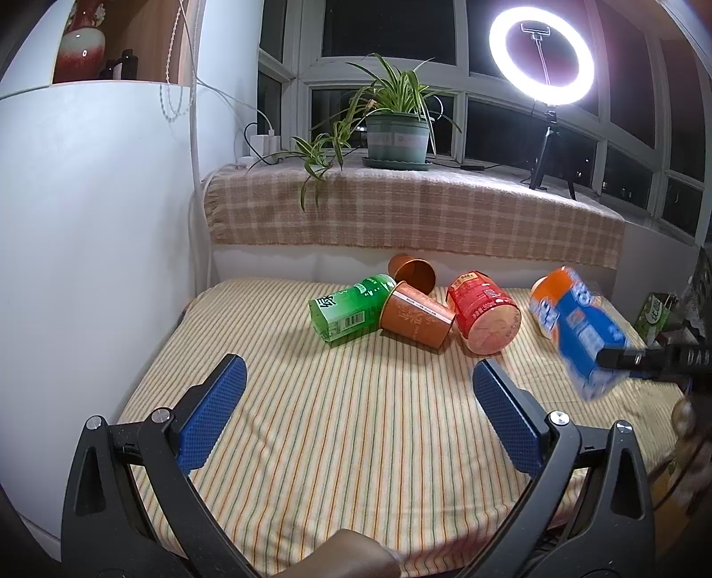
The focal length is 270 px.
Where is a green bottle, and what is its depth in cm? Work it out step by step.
Position in the image: (352, 310)
Opposite edges: (313, 326), (386, 298)
Size in the image = sqrt((386 - 313)^2 + (326 - 298)^2) = 78 px
Real size: about 10.1 cm
Distance = focal length * real size / size in the image = 270 * 10.1 / 78 = 35.0 cm
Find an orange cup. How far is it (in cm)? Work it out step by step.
Position in the image: (414, 315)
Opposite edges: (386, 300), (446, 335)
Size in the image = sqrt((446 - 386)^2 + (335 - 300)^2) = 69 px
Real size: about 8.5 cm
Distance = focal length * real size / size in the image = 270 * 8.5 / 69 = 33.3 cm
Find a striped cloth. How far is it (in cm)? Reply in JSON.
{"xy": [372, 436], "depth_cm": 23.0}
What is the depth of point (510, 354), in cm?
32.3
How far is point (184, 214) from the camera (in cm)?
41.5
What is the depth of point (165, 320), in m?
0.38
